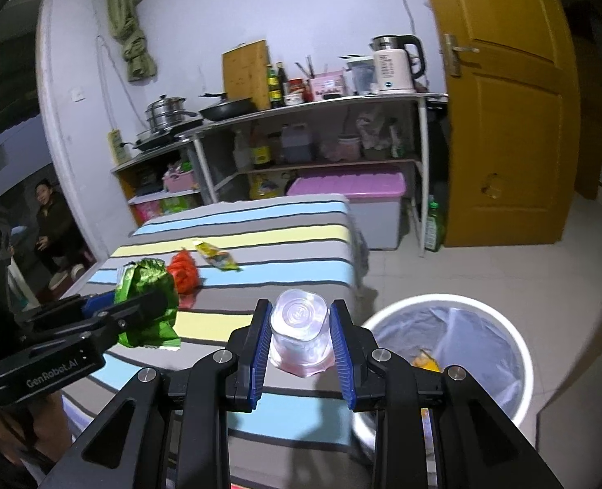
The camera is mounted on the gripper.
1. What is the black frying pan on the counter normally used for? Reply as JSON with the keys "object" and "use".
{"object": "frying pan", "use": "frying food"}
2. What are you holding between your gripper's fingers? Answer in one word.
Cup
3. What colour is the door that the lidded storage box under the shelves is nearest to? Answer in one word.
Yellow
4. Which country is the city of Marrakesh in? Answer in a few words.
It is in Morocco.
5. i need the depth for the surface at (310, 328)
0.134 m
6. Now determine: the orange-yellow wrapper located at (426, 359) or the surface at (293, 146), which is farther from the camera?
the surface at (293, 146)
